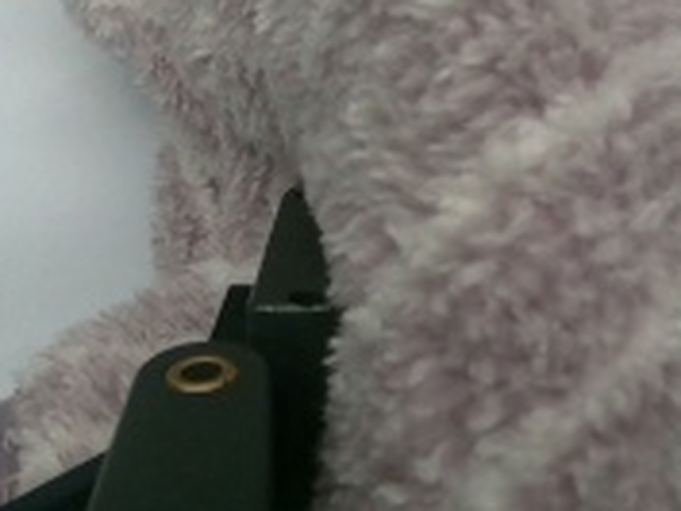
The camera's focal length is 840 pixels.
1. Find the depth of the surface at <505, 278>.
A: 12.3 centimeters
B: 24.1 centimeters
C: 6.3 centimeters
C
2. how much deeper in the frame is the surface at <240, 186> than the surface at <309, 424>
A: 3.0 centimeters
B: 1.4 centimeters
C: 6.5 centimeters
A
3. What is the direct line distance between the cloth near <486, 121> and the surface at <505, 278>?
1.4 centimeters
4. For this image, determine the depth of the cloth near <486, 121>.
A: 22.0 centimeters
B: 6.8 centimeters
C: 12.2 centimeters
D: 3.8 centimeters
B
